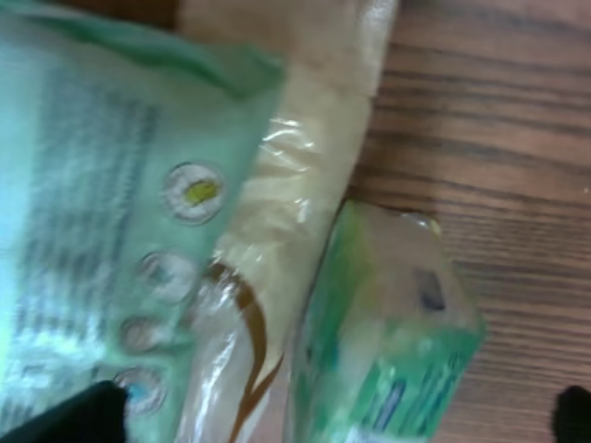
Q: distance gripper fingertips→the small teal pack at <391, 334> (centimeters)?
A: About 2.7 centimetres from the small teal pack at <391, 334>.
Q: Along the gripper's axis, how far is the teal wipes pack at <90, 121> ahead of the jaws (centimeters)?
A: 0.6 centimetres forward.
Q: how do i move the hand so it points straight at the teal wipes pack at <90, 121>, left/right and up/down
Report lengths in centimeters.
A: 4.5 centimetres to the left and 5.9 centimetres up to line up with the teal wipes pack at <90, 121>.
